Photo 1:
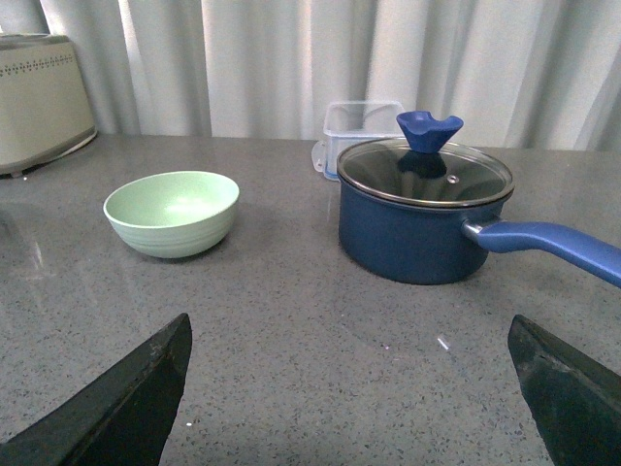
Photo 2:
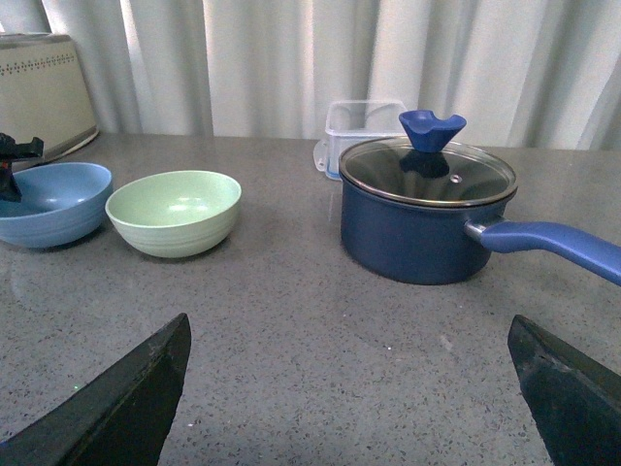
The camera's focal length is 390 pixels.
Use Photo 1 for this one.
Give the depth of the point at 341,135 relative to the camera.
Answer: approx. 0.559 meters
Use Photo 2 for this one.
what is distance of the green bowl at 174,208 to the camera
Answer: approx. 0.457 meters
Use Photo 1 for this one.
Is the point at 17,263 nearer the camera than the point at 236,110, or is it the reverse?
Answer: the point at 17,263
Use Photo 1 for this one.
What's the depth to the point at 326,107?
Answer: approx. 0.735 meters
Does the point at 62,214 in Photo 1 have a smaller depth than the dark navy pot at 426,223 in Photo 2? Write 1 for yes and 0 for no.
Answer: 0
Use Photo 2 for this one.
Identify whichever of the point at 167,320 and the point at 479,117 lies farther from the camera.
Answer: the point at 479,117
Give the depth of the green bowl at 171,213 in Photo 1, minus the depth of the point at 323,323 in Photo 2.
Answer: 0.134 meters
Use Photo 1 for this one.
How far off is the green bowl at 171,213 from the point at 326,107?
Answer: approx. 0.404 meters
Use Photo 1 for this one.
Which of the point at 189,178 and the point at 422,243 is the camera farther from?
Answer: the point at 189,178
